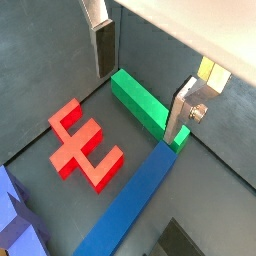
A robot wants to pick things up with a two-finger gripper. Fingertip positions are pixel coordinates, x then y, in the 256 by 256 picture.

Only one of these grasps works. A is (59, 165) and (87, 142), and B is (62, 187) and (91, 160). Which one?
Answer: B

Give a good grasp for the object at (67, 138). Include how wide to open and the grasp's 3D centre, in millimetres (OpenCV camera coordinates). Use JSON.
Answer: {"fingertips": [[78, 176], [108, 136]], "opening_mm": 85, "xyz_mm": [-61, 39, 313]}

